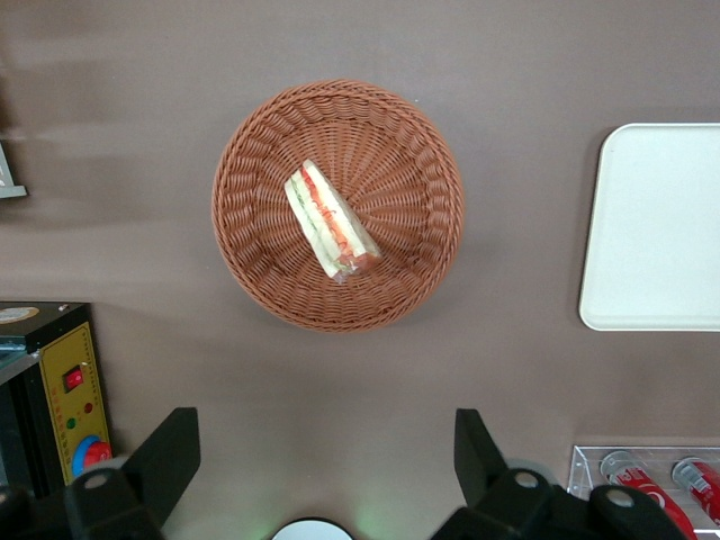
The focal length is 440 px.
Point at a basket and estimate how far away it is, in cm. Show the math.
Location: (253, 259)
Edge pixels: (212, 205), (464, 205)
Size in the image = 464 - 212 = 252 px
Actual size: about 29.1 cm
Depth = focal length * actual size / size in the image = 440 * 29.1 / 252 = 50.8 cm
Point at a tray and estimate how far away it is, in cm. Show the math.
Location: (653, 225)
Edge pixels: (649, 124), (649, 330)
Size in the image = 330 - 124 = 206 px
Actual size: about 26.8 cm
Depth = focal length * actual size / size in the image = 440 * 26.8 / 206 = 57.2 cm
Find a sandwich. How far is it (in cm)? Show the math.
Location: (327, 221)
Edge pixels: (306, 236), (347, 207)
Size in the image = sqrt((347 - 306)^2 + (236 - 207)^2) = 50 px
Actual size: about 5.5 cm
Depth = focal length * actual size / size in the image = 440 * 5.5 / 50 = 48.4 cm
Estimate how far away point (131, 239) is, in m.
0.577
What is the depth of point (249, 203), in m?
0.543
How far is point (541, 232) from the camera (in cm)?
56.2
